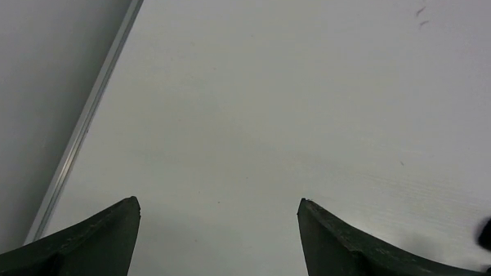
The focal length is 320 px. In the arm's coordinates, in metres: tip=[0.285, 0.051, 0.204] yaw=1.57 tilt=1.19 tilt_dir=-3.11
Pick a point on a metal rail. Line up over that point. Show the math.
Metal rail: pixel (91, 110)
Going straight down, the gripper lands at: (242, 241)
Offset right in the picture: about -0.200 m
Offset up in the picture: about 0.176 m
Picture right, in the arm's axes = (cos(yaw), sin(yaw)) = (cos(1.57), sin(1.57)) = (0.001, 1.000)
Picture up, in the arm's axes = (-sin(yaw), cos(yaw)) = (-1.000, 0.001)
Move = offset right * picture right + offset up * picture up = -0.200 * (0.001, 1.000) + 0.176 * (-1.000, 0.001) = (-0.176, -0.200) m
Target = tip + move = (0.285, 0.051) + (-0.176, -0.200) = (0.109, -0.149) m
Distance to move = sqrt((-0.176)^2 + (-0.200)^2) = 0.266 m
Lined up before the move (within 0.02 m)? 0.266 >= 0.02, so no
